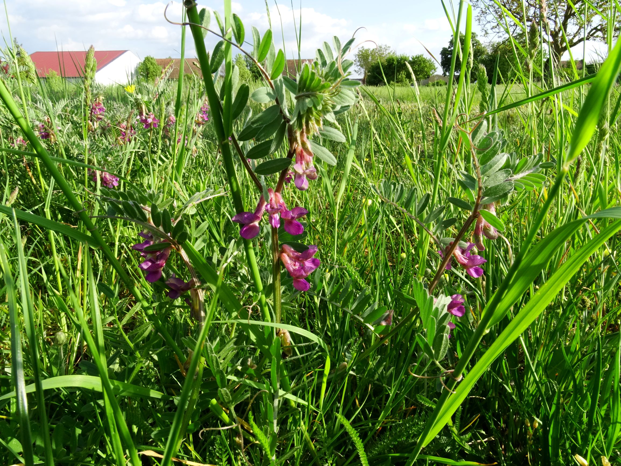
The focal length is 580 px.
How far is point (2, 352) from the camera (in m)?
0.298
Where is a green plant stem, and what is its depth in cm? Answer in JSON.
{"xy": [225, 151], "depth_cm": 27.2}
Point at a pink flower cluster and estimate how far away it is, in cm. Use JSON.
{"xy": [272, 215], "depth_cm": 27.6}
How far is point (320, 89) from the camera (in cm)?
27.0
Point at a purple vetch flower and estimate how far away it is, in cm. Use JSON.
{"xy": [152, 257], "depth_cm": 28.0}
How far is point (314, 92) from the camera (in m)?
0.270
